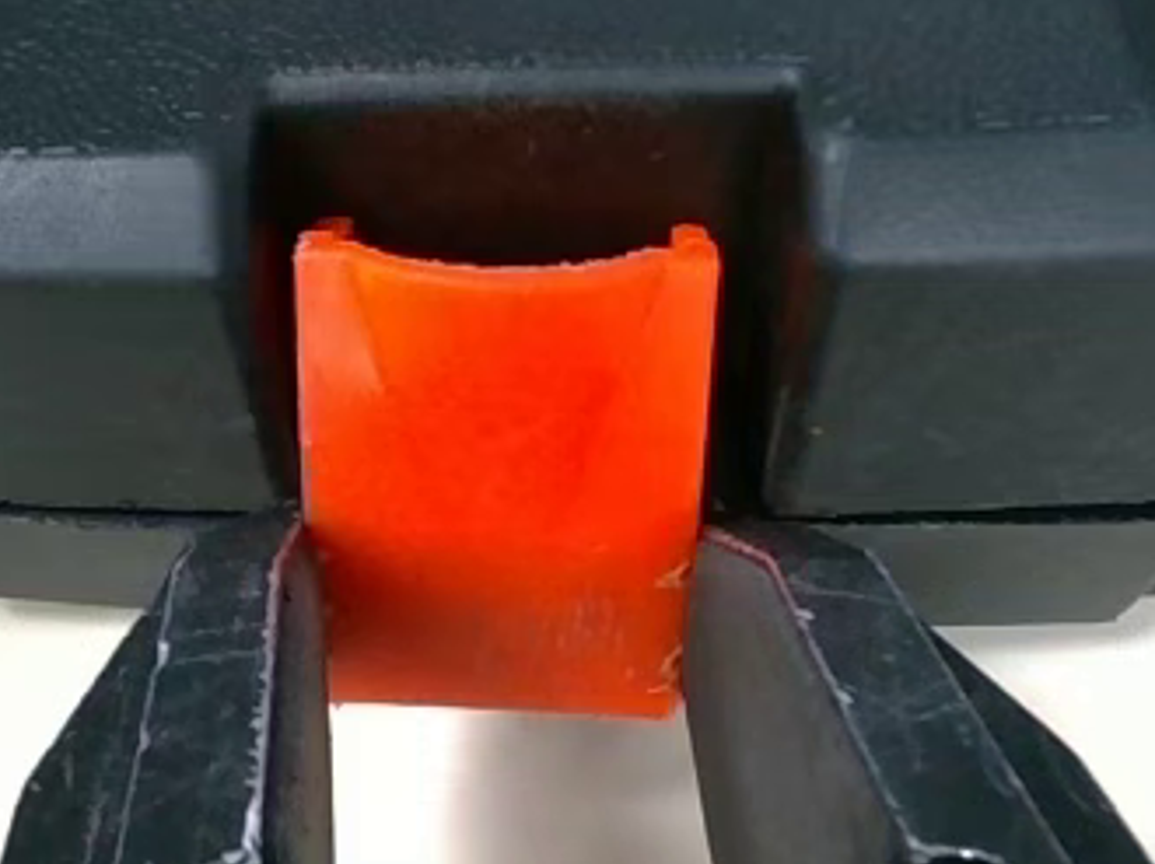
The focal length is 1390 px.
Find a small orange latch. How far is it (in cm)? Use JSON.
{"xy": [498, 418], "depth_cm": 10.1}
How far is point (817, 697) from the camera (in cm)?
8.0
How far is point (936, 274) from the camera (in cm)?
8.8
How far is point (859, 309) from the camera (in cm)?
9.0
